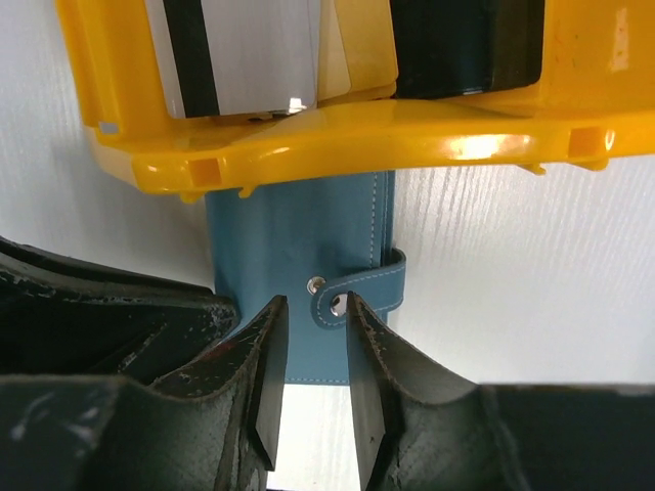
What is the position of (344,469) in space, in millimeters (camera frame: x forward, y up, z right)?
(237, -131, 10)

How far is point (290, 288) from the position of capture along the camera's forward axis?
0.571 feet

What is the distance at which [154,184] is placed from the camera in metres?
0.100

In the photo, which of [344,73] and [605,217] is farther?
[605,217]

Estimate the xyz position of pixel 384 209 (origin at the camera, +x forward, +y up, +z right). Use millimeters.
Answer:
(162, 16, 23)

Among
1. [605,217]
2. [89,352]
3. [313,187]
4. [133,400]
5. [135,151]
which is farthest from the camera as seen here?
[605,217]

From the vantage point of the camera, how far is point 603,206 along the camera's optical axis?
0.573 feet

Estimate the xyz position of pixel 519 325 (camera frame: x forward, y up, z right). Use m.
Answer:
(0.198, -0.038, 0.095)

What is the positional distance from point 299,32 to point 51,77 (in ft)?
0.345

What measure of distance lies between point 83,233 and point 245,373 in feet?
0.489

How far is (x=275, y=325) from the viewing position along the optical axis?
11.2cm

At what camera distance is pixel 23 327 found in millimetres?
112

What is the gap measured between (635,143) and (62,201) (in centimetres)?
21.2

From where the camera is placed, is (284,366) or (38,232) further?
(38,232)

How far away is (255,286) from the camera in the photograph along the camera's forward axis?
17.5 centimetres

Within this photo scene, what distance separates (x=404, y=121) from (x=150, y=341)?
11.4 cm

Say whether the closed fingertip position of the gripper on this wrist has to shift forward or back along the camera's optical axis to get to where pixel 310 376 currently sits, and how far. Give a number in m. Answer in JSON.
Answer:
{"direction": "forward", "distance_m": 0.042}

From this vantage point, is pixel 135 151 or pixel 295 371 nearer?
pixel 135 151

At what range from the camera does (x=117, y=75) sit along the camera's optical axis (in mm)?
125

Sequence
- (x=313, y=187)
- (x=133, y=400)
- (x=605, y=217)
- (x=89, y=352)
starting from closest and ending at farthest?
(x=133, y=400), (x=89, y=352), (x=313, y=187), (x=605, y=217)

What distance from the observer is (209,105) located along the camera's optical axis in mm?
145

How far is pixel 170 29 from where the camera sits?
13.9 centimetres

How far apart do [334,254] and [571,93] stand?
10.6 centimetres

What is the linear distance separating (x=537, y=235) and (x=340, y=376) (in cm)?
11.2

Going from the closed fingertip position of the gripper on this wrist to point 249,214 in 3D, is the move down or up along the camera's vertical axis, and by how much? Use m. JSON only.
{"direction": "up", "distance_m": 0.034}

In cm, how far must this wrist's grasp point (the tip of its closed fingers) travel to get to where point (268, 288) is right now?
3.4

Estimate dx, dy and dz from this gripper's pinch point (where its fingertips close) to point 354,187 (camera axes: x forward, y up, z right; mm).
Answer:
(8, 44, 14)
